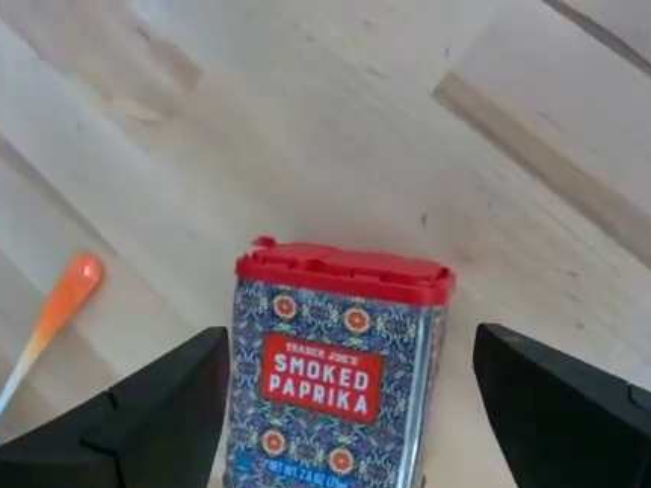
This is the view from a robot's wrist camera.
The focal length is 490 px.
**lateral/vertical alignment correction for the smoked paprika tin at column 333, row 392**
Left by 0.2 in, then down by 1.2 in.

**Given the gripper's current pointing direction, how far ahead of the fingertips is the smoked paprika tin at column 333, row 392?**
1.1 in.

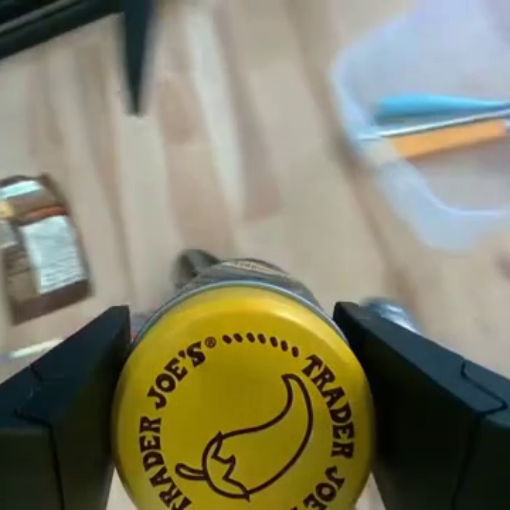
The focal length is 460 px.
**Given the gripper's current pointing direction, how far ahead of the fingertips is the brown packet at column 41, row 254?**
10.6 in.

